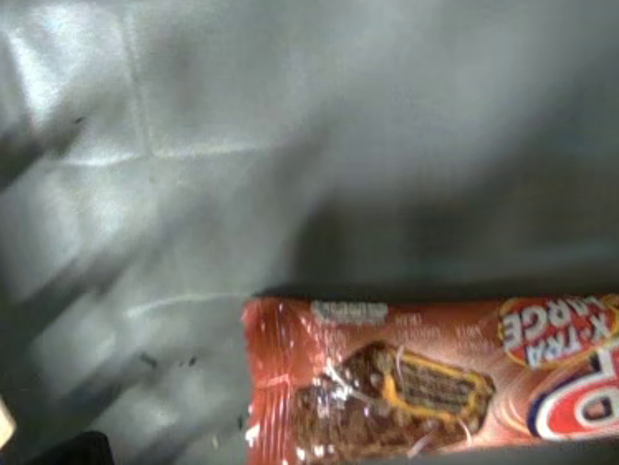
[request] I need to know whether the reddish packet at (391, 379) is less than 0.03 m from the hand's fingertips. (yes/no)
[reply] no
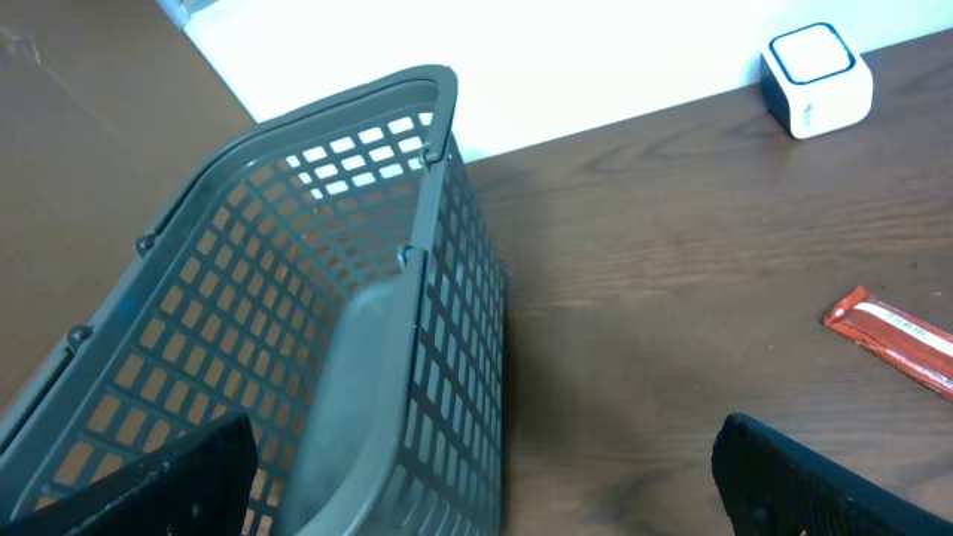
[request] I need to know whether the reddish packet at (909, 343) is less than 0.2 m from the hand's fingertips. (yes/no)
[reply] no
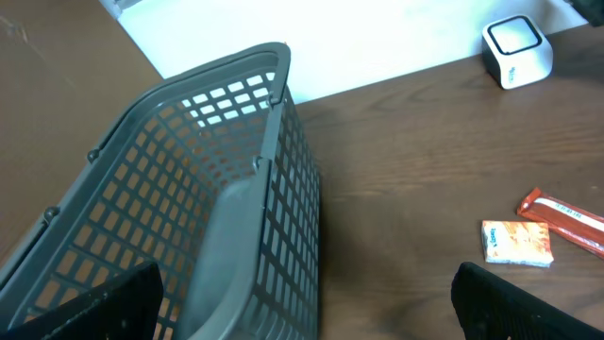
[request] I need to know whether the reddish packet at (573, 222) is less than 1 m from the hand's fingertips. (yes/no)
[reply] yes
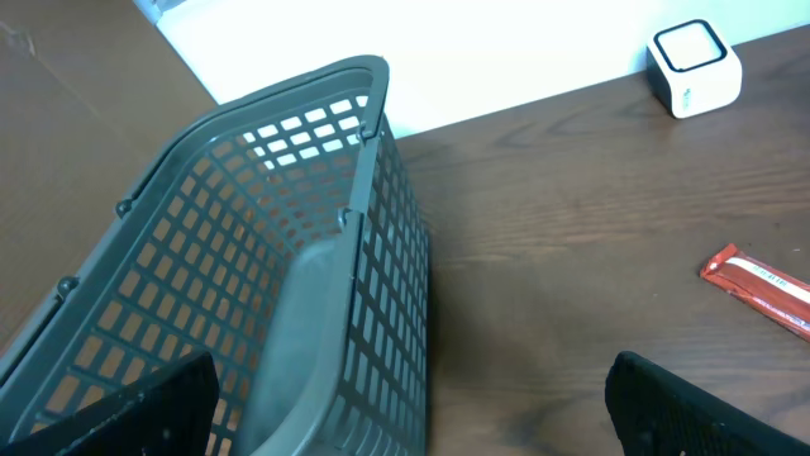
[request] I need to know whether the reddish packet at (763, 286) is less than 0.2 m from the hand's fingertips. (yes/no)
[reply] no
